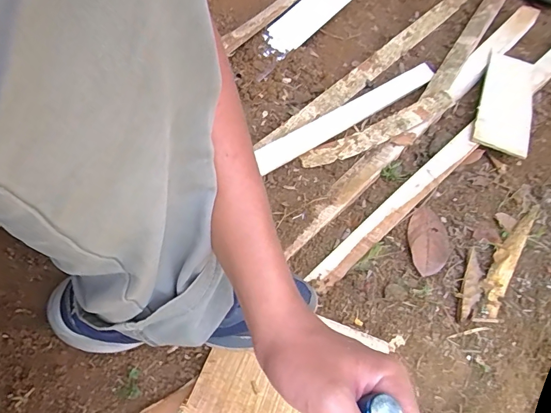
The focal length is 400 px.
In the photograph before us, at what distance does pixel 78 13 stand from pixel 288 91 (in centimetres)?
63.0

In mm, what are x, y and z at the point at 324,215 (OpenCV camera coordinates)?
(73, 13, 615)

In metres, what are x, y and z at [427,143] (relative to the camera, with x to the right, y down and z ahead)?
(0.267, -0.111, 0.716)

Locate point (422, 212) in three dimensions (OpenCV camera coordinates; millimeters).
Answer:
(224, 10, 622)

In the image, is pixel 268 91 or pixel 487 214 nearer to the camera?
pixel 487 214

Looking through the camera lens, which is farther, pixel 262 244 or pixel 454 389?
pixel 454 389

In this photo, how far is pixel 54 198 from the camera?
0.504 ft

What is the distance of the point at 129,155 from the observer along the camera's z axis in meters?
0.156

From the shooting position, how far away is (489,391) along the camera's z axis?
0.497m

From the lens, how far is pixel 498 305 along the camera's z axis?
1.854 feet

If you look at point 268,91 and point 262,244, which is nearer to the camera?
point 262,244

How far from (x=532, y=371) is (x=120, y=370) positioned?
512 mm

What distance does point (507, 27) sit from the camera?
852 mm

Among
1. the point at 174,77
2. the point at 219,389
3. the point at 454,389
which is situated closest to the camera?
the point at 174,77

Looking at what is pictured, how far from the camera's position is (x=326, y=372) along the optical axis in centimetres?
23.7

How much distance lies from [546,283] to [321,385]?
1.661ft

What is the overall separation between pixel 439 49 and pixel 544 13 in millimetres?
298

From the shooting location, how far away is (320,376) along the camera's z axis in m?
0.234

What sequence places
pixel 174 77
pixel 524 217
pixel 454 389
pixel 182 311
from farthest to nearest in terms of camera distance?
pixel 524 217 > pixel 454 389 > pixel 182 311 > pixel 174 77

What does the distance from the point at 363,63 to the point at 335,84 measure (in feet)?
0.294

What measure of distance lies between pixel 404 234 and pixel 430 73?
1.219 ft

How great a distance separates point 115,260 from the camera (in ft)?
0.760

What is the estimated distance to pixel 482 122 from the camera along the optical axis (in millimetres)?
698
